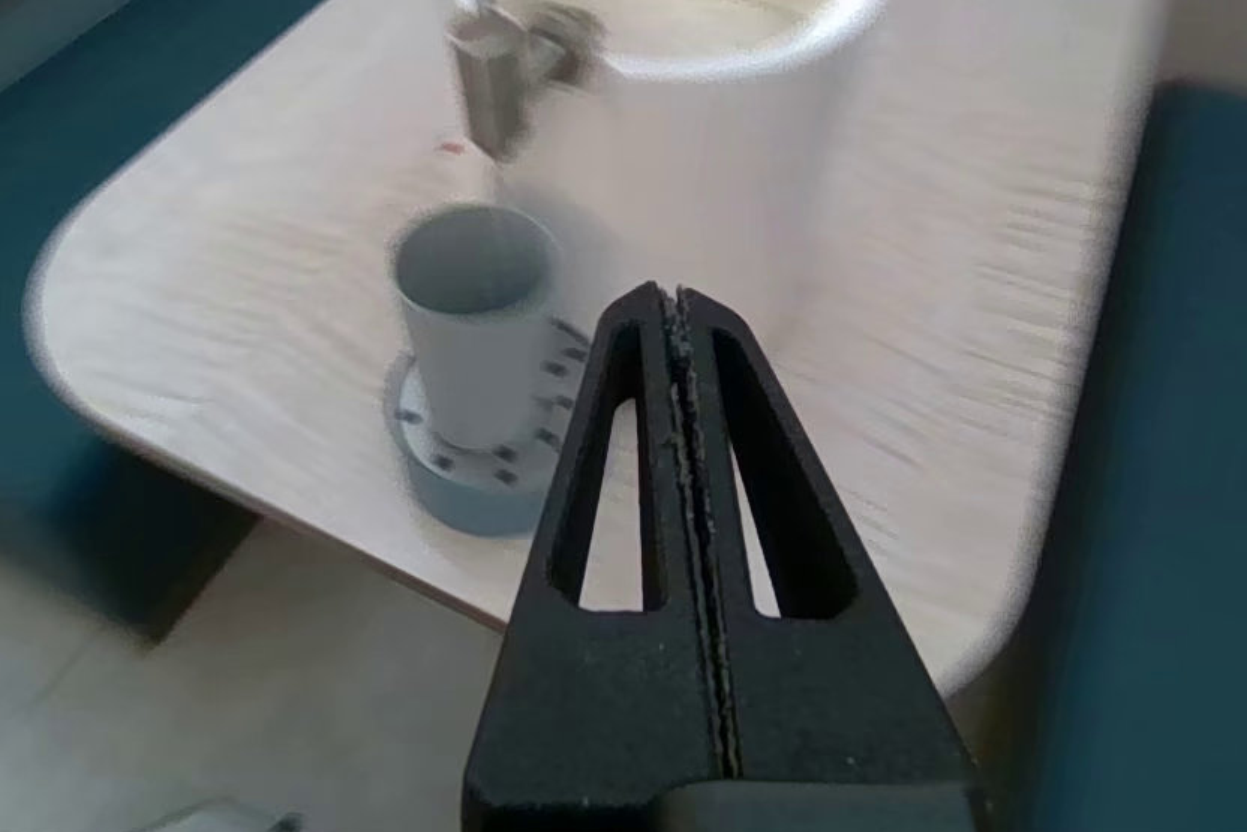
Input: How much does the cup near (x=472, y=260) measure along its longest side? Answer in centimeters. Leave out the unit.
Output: 12.4
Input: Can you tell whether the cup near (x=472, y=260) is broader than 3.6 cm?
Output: Yes
